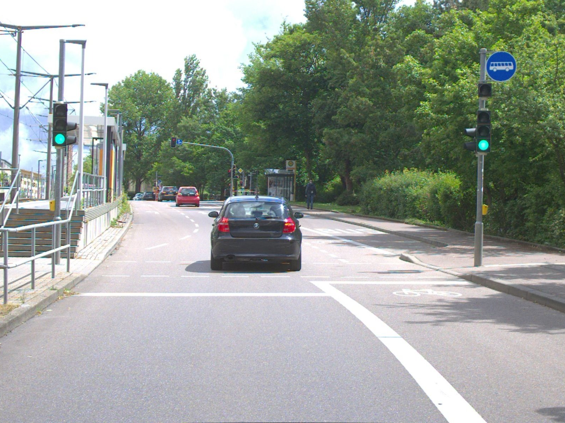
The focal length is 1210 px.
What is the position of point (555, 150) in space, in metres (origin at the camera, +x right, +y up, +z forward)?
(7.31, 1.63, 32.48)

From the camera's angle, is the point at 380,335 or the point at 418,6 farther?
the point at 418,6

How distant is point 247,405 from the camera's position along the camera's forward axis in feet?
28.3

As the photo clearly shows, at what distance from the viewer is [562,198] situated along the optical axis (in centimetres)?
3148

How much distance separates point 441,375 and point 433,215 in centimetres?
4219

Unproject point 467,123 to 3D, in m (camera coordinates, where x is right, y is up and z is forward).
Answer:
(5.23, 2.48, 34.23)

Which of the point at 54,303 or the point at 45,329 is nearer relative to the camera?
the point at 45,329

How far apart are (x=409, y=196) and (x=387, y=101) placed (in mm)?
14070

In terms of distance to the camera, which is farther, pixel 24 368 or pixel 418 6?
pixel 418 6

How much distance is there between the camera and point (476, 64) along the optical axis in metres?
35.9

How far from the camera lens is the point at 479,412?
8352mm

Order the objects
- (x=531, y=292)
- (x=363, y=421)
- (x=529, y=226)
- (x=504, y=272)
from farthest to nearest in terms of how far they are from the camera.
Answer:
(x=529, y=226) → (x=504, y=272) → (x=531, y=292) → (x=363, y=421)

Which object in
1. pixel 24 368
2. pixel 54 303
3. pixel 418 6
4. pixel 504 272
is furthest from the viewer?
pixel 418 6

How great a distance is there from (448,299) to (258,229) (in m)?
5.23

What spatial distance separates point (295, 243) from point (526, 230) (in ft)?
45.8

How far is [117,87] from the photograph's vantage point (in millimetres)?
40358

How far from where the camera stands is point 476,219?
43.9 metres

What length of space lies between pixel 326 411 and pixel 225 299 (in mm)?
8599

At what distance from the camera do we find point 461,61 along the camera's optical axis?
118 feet

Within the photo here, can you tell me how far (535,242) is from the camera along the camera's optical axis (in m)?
32.2

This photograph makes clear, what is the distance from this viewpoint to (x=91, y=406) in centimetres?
849

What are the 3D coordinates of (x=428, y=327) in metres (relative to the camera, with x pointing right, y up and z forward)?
(1.64, -1.29, 13.59)

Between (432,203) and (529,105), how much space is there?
21.0 m
